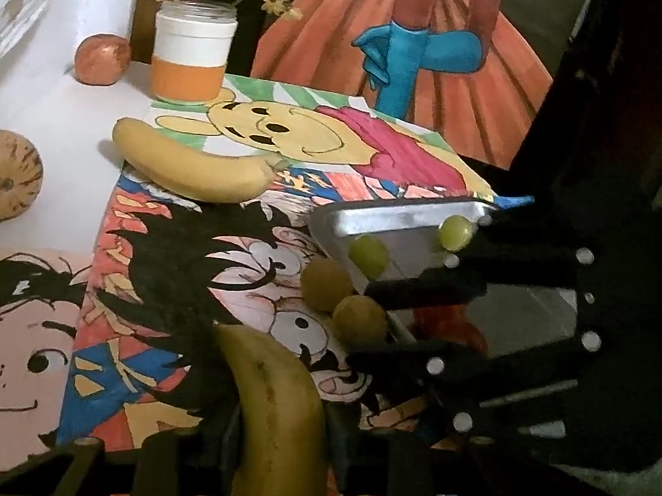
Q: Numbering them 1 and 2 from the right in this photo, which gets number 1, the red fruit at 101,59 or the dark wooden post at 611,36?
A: the dark wooden post
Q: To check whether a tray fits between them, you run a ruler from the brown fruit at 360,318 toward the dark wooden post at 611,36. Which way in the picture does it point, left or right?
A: right
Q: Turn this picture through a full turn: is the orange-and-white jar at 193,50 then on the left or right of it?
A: left
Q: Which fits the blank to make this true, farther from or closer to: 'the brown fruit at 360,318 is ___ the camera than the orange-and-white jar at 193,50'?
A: closer to
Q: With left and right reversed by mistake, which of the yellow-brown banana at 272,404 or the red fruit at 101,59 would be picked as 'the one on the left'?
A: the yellow-brown banana
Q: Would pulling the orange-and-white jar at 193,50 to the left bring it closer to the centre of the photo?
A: no
